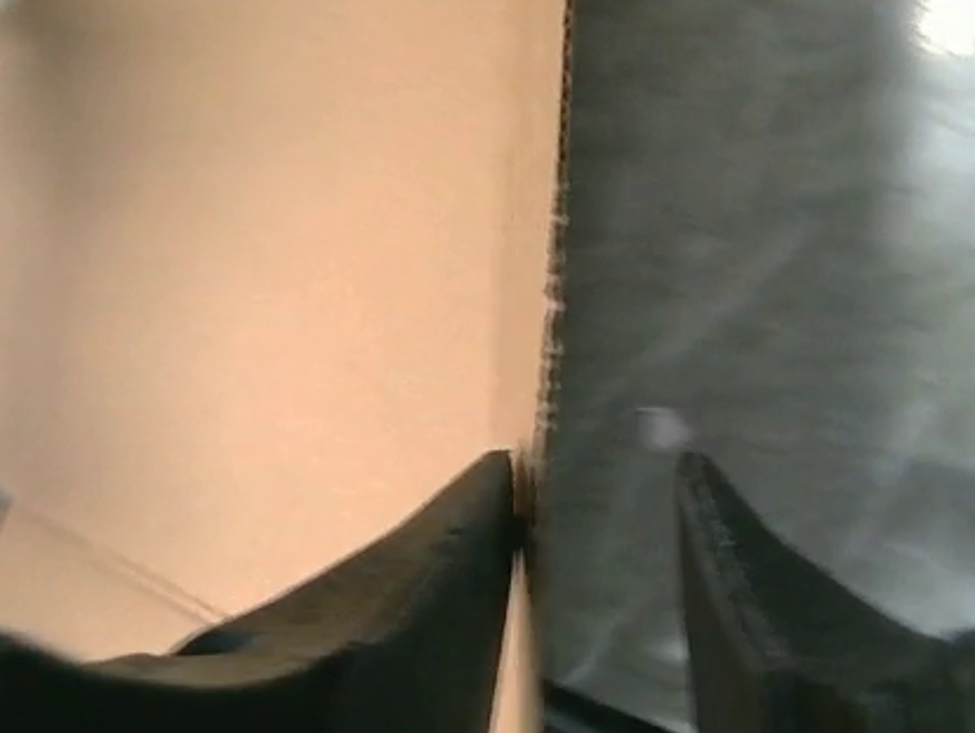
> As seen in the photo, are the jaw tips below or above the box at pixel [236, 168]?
below
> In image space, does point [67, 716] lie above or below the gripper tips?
below
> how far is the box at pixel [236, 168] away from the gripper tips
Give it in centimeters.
16.9 cm
